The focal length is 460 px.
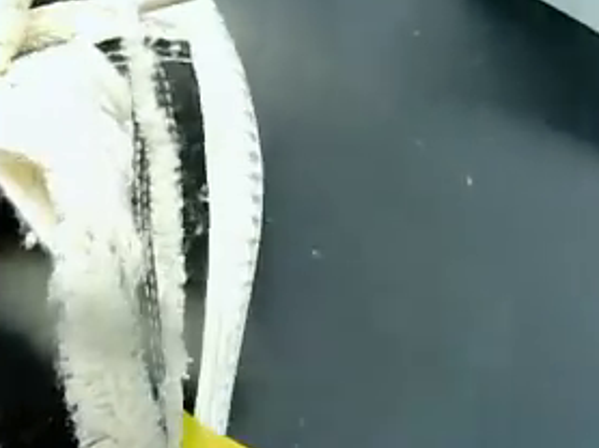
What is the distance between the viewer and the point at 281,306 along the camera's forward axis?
176mm

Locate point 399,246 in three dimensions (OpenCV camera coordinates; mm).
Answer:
(43, 9, 189)

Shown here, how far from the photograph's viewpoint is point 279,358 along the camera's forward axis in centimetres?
17.6

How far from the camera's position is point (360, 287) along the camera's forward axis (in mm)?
185

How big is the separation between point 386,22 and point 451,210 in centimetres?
8.5

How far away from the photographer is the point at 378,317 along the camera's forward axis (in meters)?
0.188

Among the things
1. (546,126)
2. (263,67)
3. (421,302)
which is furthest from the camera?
(546,126)

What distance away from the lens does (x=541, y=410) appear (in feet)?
0.731

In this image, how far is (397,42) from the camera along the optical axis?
0.188m

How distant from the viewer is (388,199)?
18.7 centimetres

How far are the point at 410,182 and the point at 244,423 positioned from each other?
121 mm

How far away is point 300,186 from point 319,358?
6.9 cm

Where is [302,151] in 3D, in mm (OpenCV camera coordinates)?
(2, -28, 176)

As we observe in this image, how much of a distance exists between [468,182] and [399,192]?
0.125 feet

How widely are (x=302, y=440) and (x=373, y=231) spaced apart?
0.303ft

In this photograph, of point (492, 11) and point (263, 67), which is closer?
point (263, 67)

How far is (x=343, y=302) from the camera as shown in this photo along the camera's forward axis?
0.600 feet

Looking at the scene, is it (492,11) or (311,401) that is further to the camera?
(492,11)

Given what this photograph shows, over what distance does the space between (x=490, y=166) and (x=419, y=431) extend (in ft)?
0.414

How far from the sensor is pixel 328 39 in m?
0.179

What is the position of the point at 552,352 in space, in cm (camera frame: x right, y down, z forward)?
(14.8, 6.5, 22.2)

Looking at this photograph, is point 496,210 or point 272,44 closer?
point 272,44

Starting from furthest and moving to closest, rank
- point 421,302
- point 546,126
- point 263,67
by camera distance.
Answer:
point 546,126, point 421,302, point 263,67
